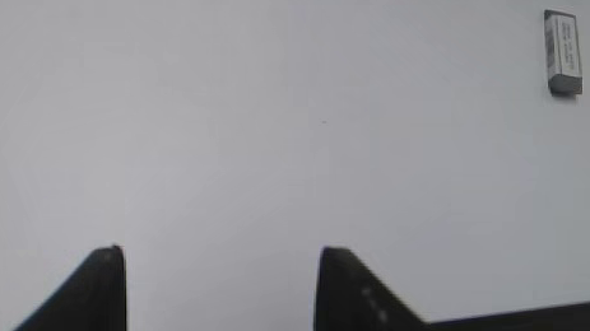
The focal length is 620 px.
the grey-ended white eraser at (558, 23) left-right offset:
Right 214mm.
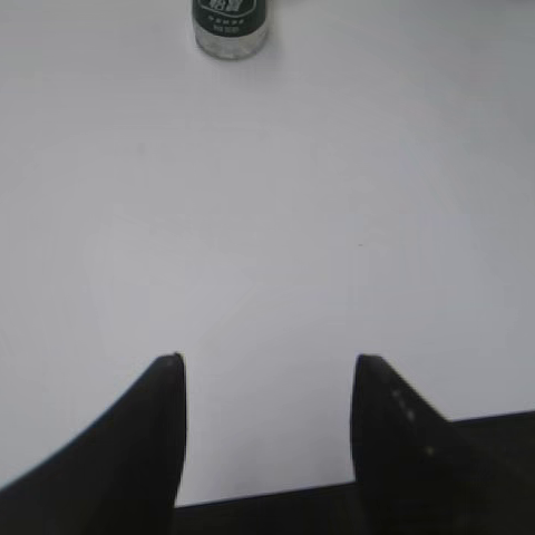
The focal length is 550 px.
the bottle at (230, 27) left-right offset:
Left 24mm.
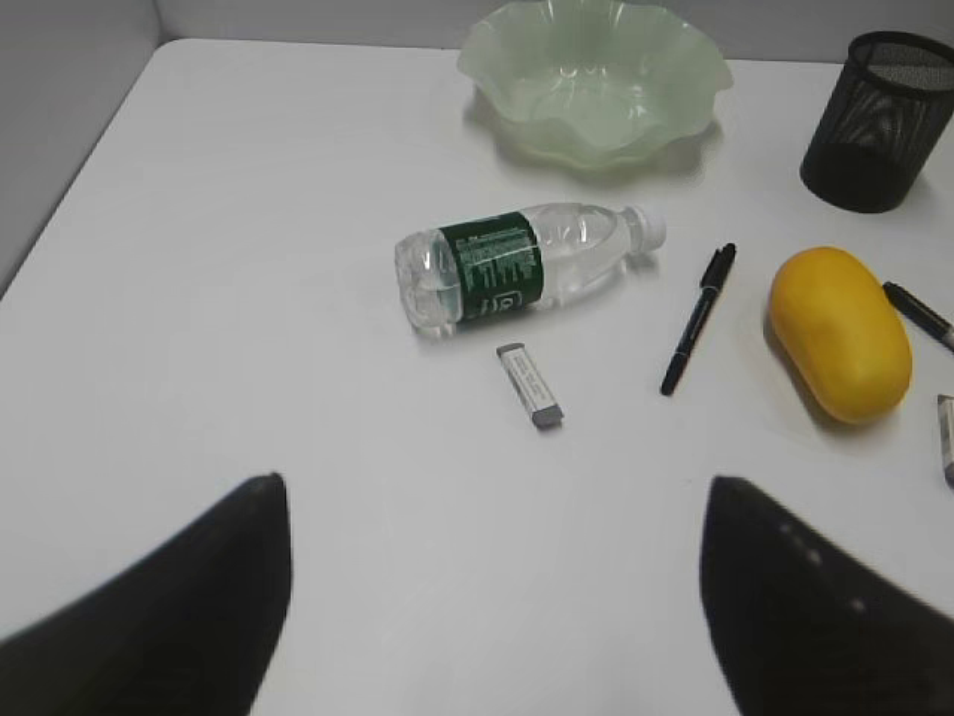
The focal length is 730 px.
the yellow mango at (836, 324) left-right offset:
Right 194mm.
